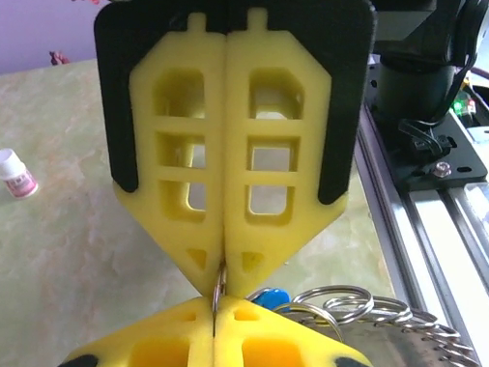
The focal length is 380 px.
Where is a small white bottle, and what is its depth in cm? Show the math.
Position in the image: (13, 172)
Opposite edges: (3, 181), (24, 165)
Size in pixels = √((24 − 3)² + (181 − 165)²) = 26 px
Actual size ≈ 2.7 cm
Depth = focal length × actual size / size in pixels = 380 × 2.7 / 26 = 39.5 cm
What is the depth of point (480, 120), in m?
0.363
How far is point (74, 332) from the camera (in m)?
0.281
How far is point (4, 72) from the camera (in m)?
0.753
